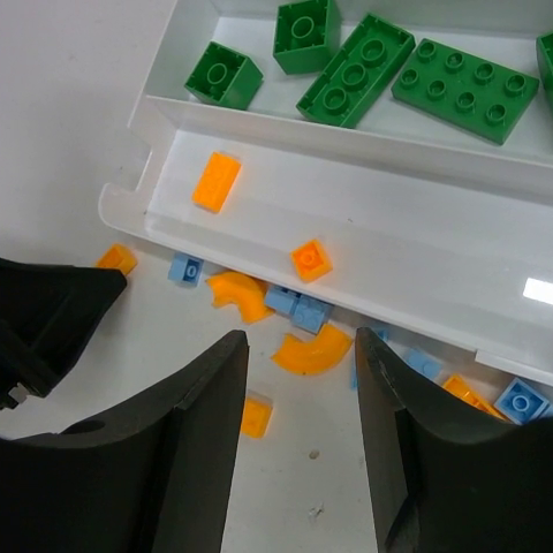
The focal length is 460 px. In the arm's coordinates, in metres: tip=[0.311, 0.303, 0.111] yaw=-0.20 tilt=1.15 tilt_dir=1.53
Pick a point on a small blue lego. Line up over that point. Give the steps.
Small blue lego: at (184, 271)
Where the gripper would land: (367, 357)
Gap right in the picture ≈ -0.100 m
Gap up in the picture ≈ 0.052 m
Picture right, in the arm's axes = (cos(yaw), sin(yaw)) = (cos(-0.20), sin(-0.20)) = (0.980, -0.199)
Picture up, in the arm's axes = (-sin(yaw), cos(yaw)) = (0.199, 0.980)
Move = gap right × picture right + gap up × picture up = -0.100 × (0.980, -0.199) + 0.052 × (0.199, 0.980) = (-0.088, 0.071) m
Goal = tip + move = (0.311, 0.303) + (-0.088, 0.071) = (0.223, 0.374) m
Distance to move = √((-0.088)² + 0.071²) = 0.113 m
Lined up to begin with (within 0.02 m)? 0.113 ≥ 0.02, so no
